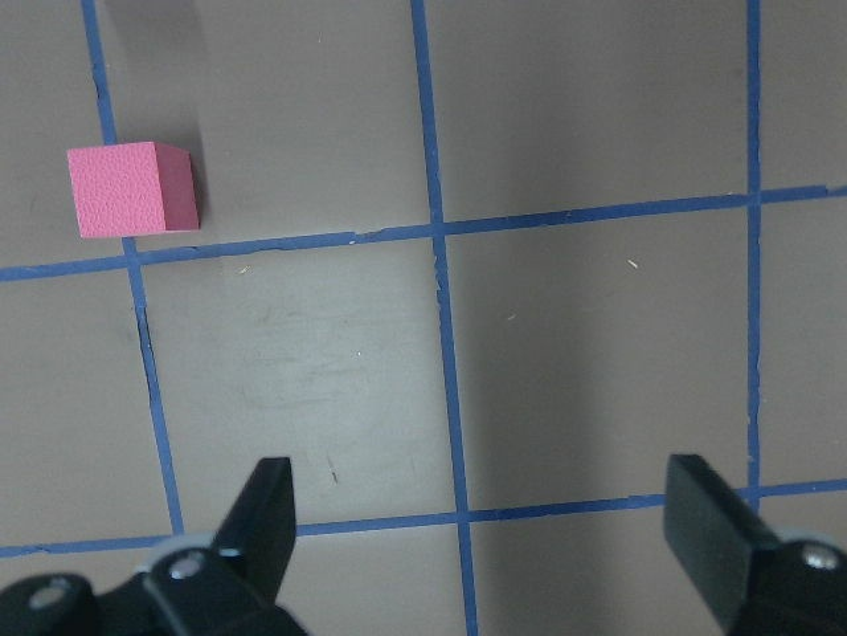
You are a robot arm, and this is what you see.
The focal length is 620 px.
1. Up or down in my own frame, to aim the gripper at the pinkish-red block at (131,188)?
Up.
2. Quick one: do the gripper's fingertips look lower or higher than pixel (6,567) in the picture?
Higher.
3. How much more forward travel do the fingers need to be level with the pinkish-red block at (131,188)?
268mm forward.
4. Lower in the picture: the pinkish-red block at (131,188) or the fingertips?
The fingertips.
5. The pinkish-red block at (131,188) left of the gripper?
yes
